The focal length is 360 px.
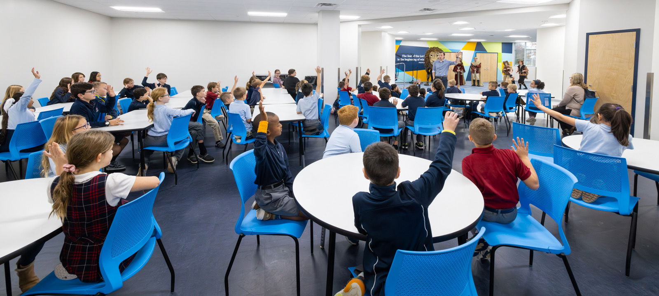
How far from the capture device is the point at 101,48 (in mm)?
10867

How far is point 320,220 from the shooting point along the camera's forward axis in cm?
164

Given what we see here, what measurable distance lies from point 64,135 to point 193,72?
10.2 meters

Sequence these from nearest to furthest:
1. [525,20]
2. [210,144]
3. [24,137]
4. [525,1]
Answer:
[24,137], [210,144], [525,1], [525,20]

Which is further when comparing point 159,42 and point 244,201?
point 159,42

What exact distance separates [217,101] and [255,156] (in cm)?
457

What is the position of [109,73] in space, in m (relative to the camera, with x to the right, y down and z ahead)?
(-6.98, -2.36, 11.44)

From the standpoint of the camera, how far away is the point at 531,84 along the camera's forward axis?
8555mm

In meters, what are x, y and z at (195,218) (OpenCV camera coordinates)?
(-1.27, 0.66, 3.39)

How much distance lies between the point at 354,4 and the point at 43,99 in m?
6.71

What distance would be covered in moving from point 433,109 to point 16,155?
16.6 ft

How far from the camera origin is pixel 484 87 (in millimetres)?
20469

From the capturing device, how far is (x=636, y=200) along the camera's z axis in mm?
2475

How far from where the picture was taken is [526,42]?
22609 mm

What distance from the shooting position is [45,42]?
26.8 feet

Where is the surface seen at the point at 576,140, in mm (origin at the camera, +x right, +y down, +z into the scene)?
(2330, -68, 3393)

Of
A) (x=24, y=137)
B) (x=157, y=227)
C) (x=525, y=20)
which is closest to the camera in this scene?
(x=157, y=227)

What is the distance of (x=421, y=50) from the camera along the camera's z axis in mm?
21609

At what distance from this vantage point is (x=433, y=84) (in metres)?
6.29

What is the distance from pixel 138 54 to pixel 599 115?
41.2 ft

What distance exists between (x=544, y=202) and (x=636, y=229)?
1559 mm

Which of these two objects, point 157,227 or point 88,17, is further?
point 88,17

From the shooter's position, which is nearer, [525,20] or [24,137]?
[24,137]
